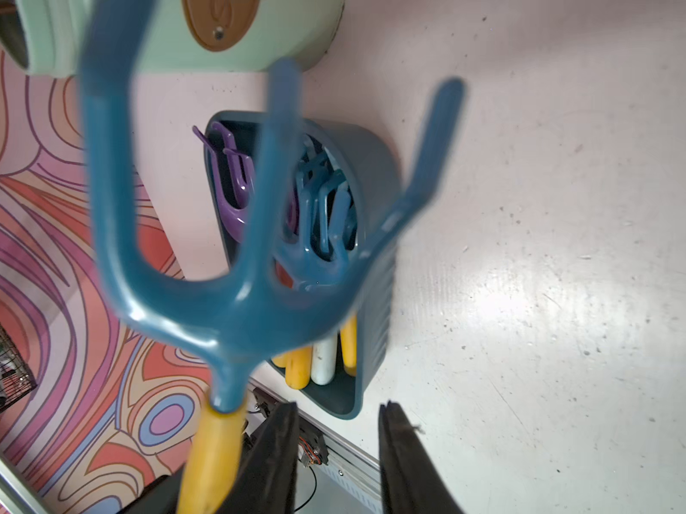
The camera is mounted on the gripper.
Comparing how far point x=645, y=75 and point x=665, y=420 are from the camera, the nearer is point x=645, y=75.
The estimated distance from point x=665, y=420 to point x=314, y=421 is 421 mm.
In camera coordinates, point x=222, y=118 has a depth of 205 mm.
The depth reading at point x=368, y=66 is 188 mm.
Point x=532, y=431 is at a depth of 218 mm.
